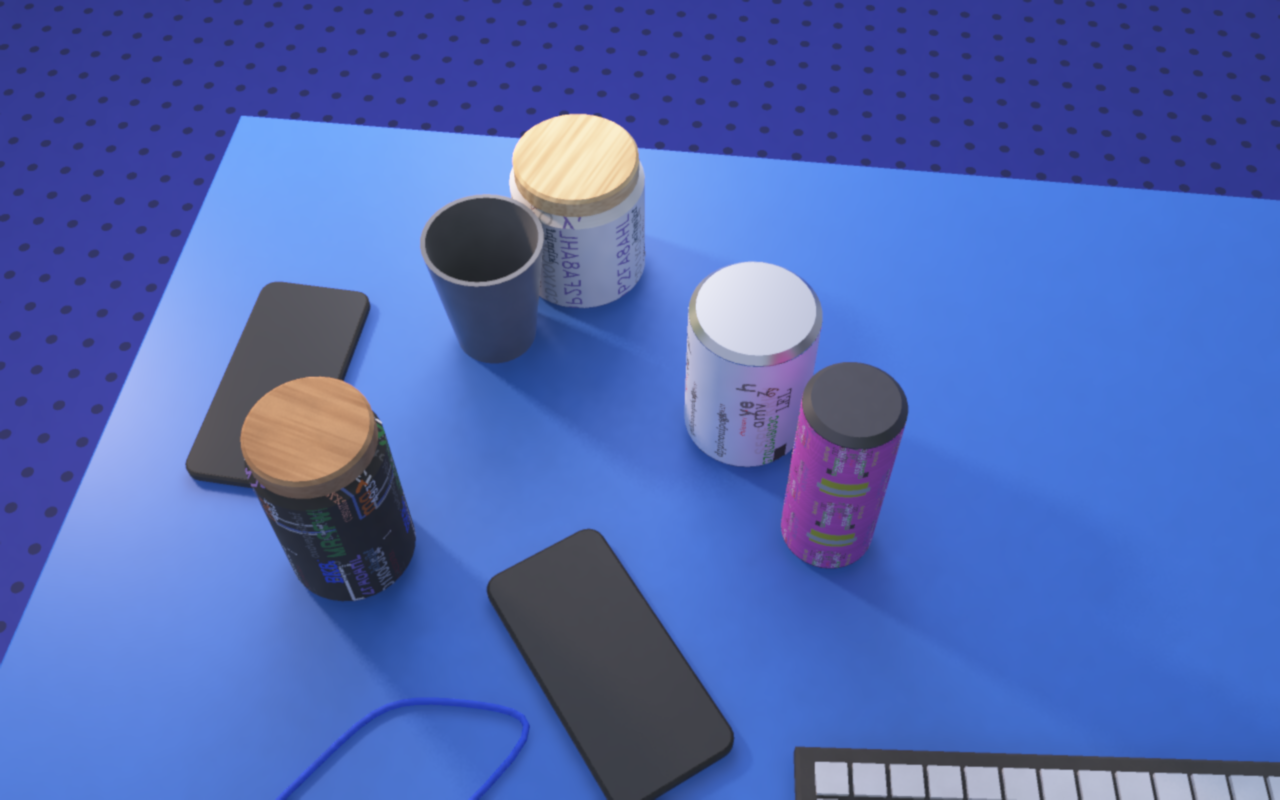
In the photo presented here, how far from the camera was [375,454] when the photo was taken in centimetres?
64.4

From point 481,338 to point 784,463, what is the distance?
7.94 inches

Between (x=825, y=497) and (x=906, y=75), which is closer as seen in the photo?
(x=825, y=497)

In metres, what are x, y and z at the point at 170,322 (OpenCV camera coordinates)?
(-0.309, -0.051, 0.836)

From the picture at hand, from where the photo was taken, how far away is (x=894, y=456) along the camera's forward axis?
64.8 centimetres

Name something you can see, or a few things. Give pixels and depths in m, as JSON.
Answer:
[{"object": "cup", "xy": [485, 255], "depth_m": 0.809}]

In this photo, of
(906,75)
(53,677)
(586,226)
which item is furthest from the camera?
(906,75)

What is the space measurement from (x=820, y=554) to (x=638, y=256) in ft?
0.776

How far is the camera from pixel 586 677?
683 millimetres

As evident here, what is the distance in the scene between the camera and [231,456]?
0.766 m

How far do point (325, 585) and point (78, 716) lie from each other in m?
0.146

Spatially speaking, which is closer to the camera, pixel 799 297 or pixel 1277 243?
pixel 799 297

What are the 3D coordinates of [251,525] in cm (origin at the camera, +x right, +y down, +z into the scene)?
(-22.9, 7.4, 74.8)

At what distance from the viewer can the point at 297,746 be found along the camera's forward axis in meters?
0.671

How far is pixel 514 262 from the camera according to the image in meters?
0.809

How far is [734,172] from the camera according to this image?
0.911 m

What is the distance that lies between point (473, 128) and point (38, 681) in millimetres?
1344

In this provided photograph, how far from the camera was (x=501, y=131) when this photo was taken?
6.255 feet
